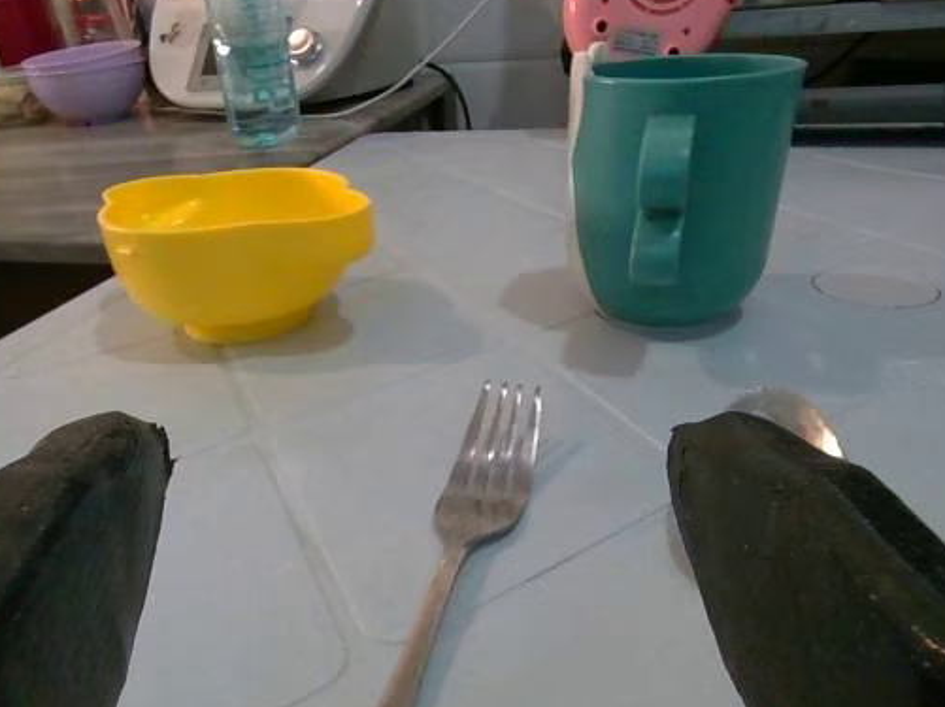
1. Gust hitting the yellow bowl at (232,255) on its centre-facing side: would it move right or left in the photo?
left
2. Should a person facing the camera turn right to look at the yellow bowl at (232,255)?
yes
